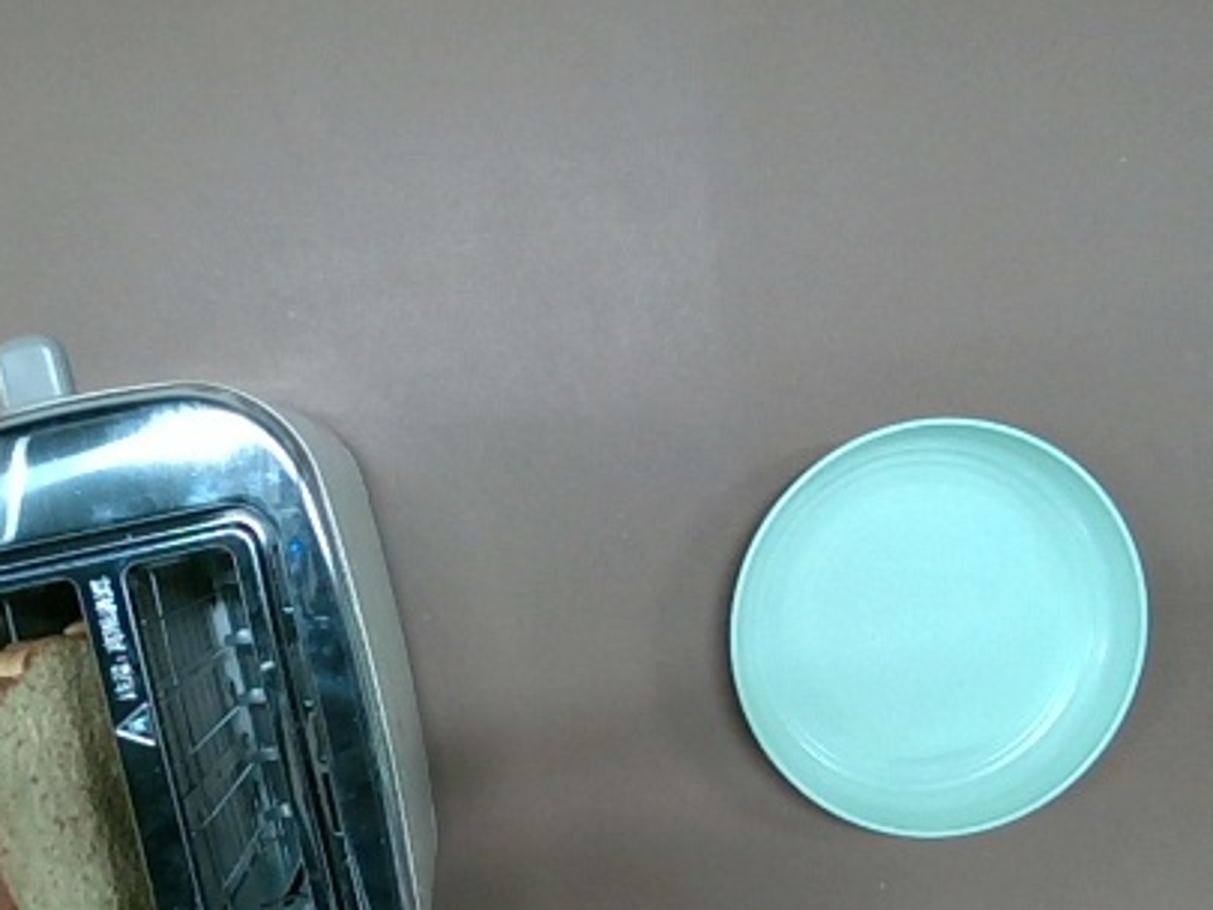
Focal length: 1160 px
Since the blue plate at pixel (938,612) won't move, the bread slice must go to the right in the image to meet it.
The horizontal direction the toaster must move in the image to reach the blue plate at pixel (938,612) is right.
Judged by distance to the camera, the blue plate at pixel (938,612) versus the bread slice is farther.
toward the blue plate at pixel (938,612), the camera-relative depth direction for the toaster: farther
